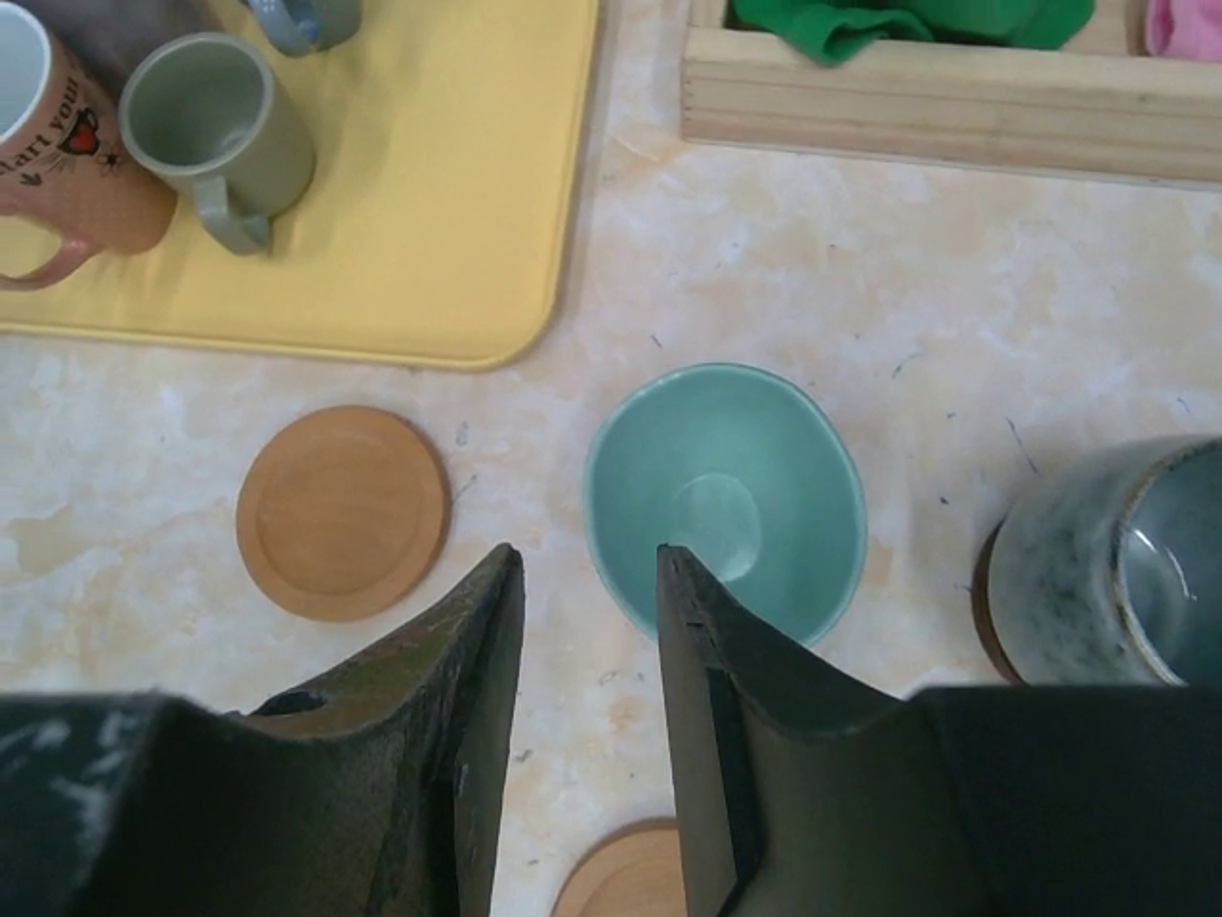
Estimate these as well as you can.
- If a person has spotted the teal cup at 718,463, is looking rightward in the picture the right advice for finding the grey cup at 210,119?
- no
- If I poke the left side of the grey cup at 210,119, as seen in the image, does it move closer to the teal cup at 718,463?
- yes
